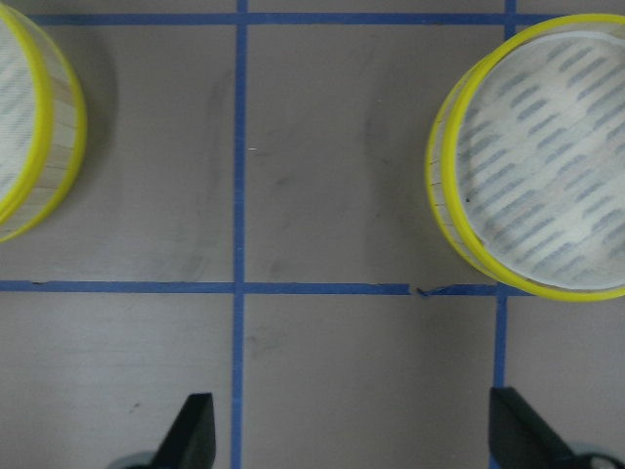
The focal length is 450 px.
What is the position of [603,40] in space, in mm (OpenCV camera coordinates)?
(235, -158, 370)

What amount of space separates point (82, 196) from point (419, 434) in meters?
0.375

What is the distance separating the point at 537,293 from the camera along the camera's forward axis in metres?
0.354

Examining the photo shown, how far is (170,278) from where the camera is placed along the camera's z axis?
0.409 m

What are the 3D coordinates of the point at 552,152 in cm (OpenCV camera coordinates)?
(19.8, -6.7, 38.2)

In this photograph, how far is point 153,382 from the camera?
0.414 m

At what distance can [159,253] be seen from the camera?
0.408 m

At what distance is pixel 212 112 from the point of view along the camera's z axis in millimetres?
401

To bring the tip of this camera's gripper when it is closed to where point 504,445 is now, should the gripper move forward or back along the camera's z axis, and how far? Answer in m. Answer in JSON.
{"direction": "back", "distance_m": 0.025}

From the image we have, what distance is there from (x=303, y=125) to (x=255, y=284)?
0.149m

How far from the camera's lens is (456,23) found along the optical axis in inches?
15.63

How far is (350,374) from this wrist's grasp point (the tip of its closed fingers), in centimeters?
26.3

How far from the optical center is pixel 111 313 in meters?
0.411

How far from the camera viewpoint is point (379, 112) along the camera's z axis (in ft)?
1.313

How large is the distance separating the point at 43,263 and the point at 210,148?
0.185 metres

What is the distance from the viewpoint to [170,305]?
0.410 metres

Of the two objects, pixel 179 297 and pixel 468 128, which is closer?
pixel 468 128

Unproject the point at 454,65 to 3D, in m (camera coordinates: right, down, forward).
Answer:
(0.121, -0.147, 0.399)

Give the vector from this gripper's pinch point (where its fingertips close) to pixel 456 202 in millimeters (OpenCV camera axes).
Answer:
(94, -82, 185)

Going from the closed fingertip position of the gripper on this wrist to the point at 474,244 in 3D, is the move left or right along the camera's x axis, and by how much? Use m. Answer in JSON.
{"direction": "right", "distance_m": 0.108}

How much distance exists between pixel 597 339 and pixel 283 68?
37.4 centimetres

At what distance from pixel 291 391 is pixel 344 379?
0.049m

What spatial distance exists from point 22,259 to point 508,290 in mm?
442
